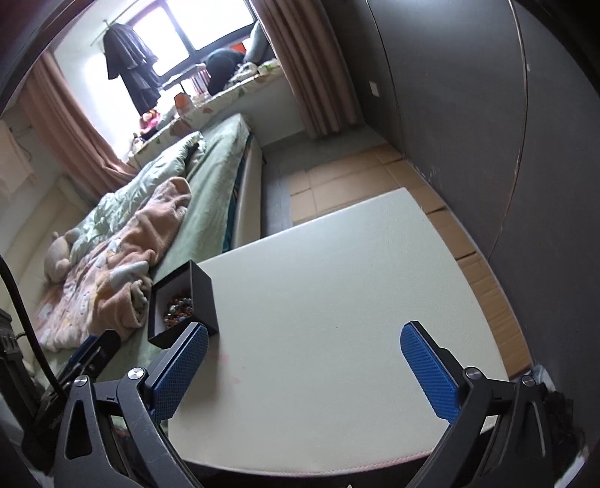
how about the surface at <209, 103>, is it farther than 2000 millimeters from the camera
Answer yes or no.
no
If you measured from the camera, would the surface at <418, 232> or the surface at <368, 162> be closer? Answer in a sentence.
For the surface at <418, 232> versus the surface at <368, 162>, closer to the camera is the surface at <418, 232>.
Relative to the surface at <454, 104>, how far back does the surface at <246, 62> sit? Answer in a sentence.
The front-to-back separation from the surface at <454, 104> back to the surface at <246, 62> is 824 millimeters.
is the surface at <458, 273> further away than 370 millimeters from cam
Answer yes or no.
no
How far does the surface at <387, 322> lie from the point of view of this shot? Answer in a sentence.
In camera coordinates, the surface at <387, 322> has a depth of 236 millimeters.
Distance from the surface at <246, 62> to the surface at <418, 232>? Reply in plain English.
Straight-line distance, the surface at <418, 232> to the surface at <246, 62>: 1899 millimeters.
